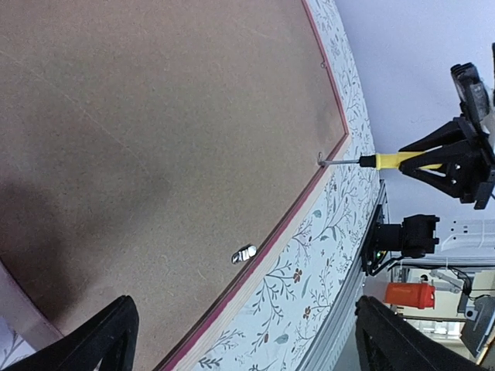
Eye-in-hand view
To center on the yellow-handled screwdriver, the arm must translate right.
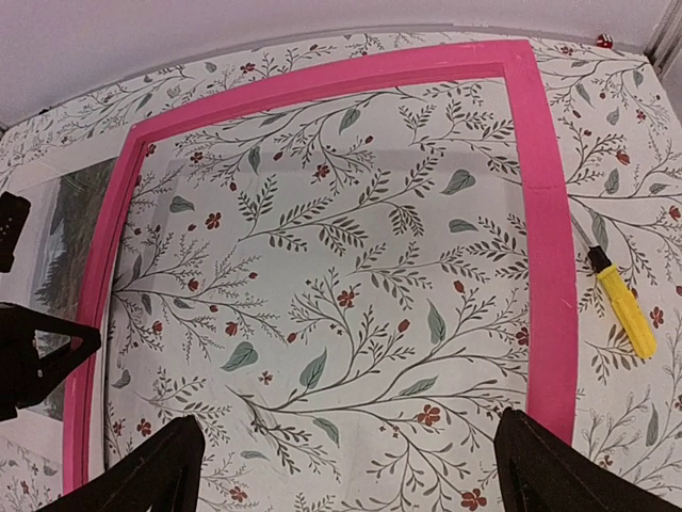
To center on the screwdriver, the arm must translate right.
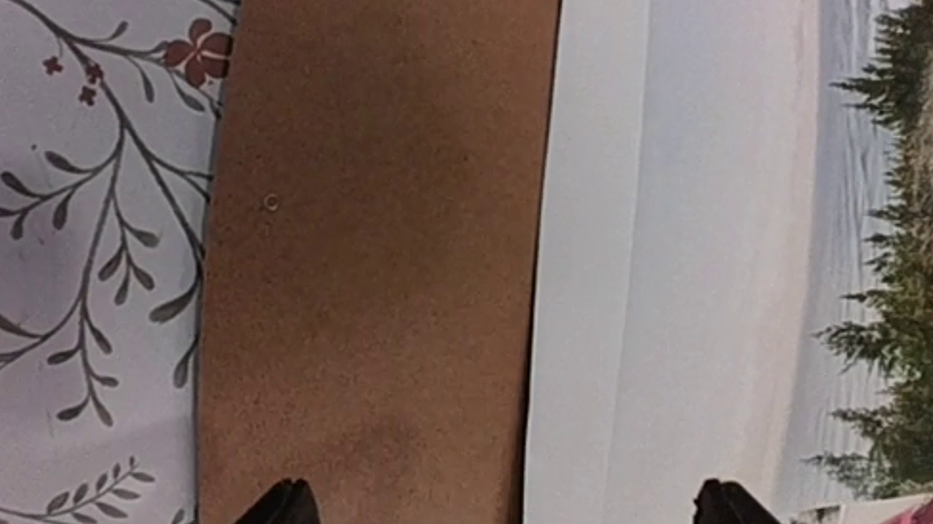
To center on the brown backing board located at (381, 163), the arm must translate left.
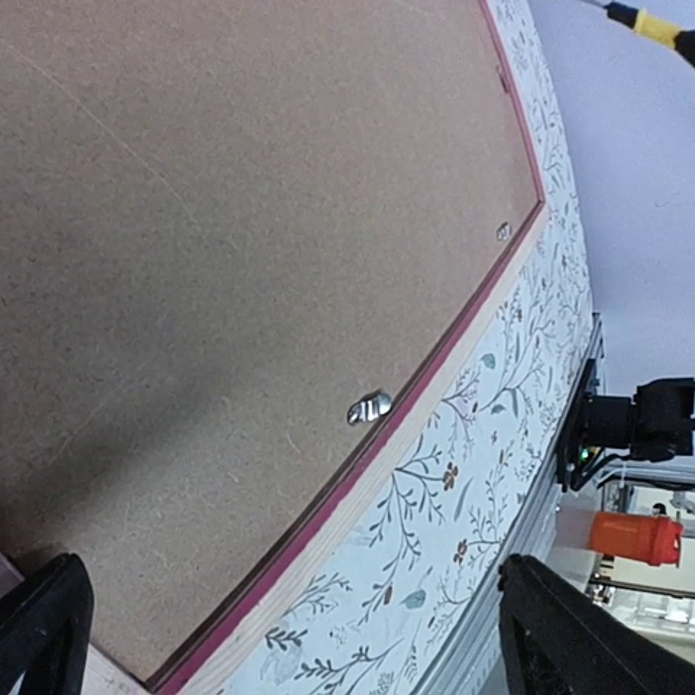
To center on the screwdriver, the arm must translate right.
